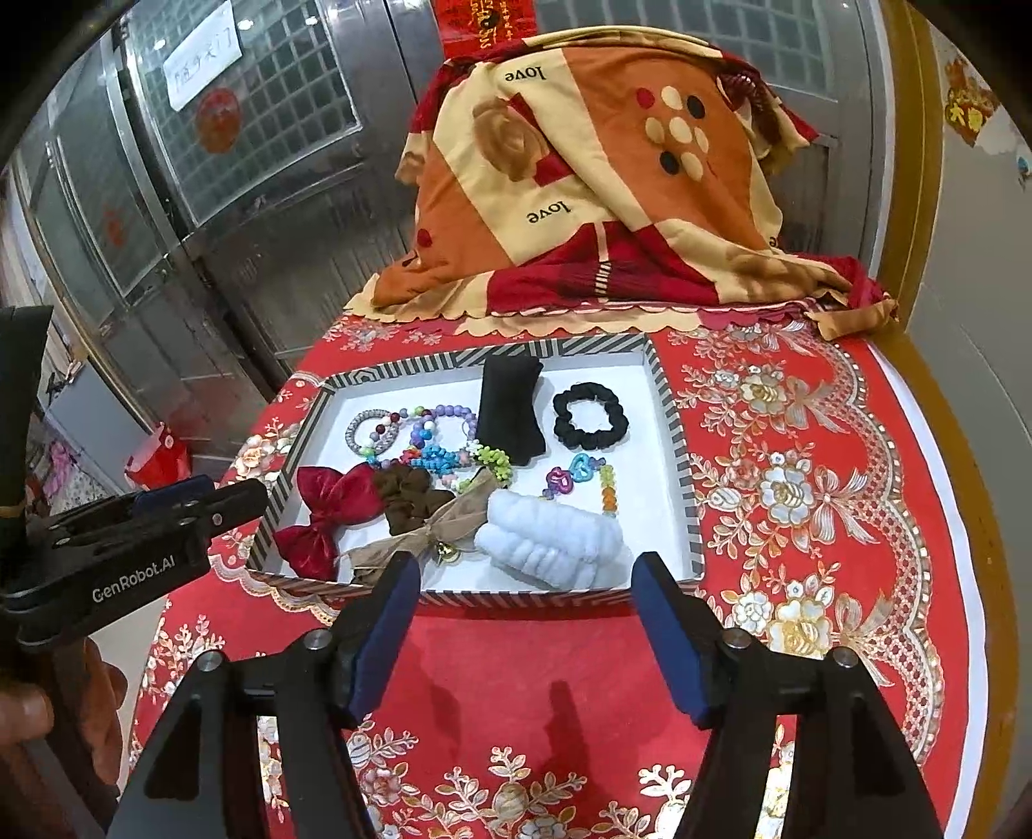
Direction check: does moving the black scrunchie near (x=571, y=438) to the red velvet bow mean going left or right in the image?
Answer: Left
left or right: which way does the brown scrunchie near (x=410, y=502) go to reach the black scrunchie near (x=571, y=438)?
Answer: Right
Considering only width, is the black scrunchie near (x=571, y=438) narrow enough to pass between fingers opened to 3.7 in?
Answer: Yep
